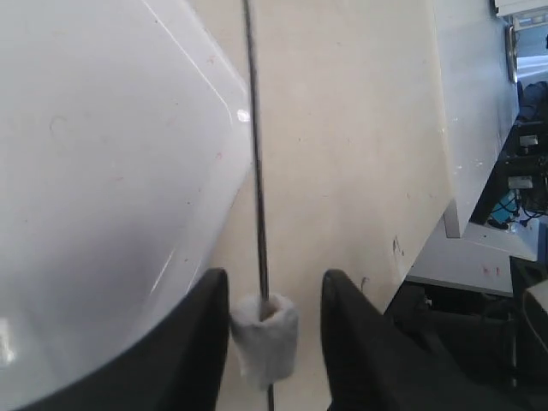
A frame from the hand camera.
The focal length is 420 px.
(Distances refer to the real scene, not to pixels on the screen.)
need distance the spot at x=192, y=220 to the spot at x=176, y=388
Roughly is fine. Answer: about 17 centimetres
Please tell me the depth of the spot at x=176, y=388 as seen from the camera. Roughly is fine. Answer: about 6 centimetres
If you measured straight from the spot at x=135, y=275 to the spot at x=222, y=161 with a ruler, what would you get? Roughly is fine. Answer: about 9 centimetres
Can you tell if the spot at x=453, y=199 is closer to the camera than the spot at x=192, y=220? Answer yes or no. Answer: no
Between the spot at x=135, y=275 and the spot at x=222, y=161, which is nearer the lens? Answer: the spot at x=135, y=275
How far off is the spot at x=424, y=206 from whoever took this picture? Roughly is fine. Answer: about 62 centimetres
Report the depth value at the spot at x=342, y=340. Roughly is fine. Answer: about 9 centimetres
